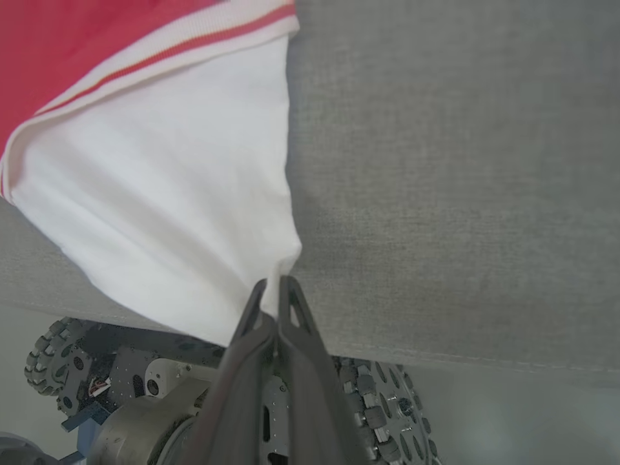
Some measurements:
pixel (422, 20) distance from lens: 11.5 cm.
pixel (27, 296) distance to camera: 20.0 cm.
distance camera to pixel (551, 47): 10.7 cm.
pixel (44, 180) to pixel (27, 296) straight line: 10.8 cm.
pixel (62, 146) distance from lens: 15.4 cm.
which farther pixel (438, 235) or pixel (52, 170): Pixel (52, 170).
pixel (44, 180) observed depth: 15.2 cm.
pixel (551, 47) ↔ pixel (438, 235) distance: 6.5 cm.
